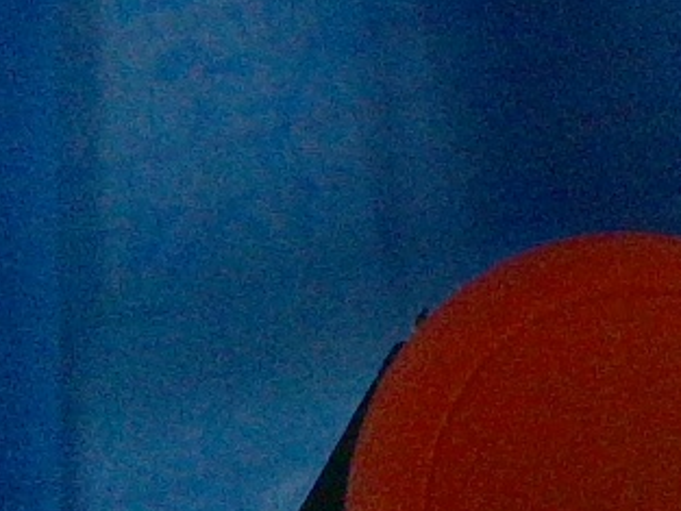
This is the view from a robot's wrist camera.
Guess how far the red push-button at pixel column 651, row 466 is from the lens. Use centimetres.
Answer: Estimated at 6.1 centimetres.
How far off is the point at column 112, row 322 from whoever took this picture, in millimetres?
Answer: 337 millimetres or so.
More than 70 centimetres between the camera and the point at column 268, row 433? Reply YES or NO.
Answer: NO
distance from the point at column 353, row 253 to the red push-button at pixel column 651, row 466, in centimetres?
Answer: The distance is about 26.7 centimetres.
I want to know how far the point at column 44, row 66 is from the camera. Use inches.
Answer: 14.5 inches or so.
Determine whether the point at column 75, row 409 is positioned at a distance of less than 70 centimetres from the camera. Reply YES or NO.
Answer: YES
